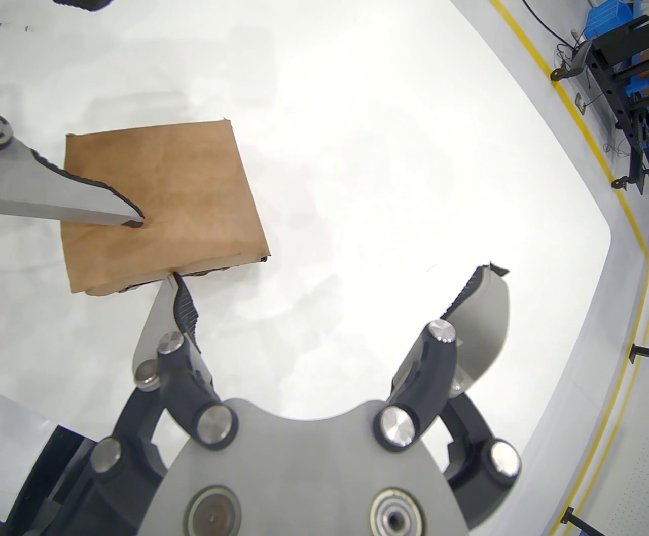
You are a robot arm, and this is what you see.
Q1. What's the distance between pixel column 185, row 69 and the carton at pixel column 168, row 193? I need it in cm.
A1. 15.9 centimeters.

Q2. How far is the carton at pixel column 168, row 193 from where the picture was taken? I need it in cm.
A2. 11.1 centimeters.

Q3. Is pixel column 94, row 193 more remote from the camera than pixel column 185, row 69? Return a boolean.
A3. False

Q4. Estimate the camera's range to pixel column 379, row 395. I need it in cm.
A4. 26.8 centimeters.

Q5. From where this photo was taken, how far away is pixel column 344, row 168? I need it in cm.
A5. 24.0 centimeters.

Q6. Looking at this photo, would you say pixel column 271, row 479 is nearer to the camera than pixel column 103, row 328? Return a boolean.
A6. True

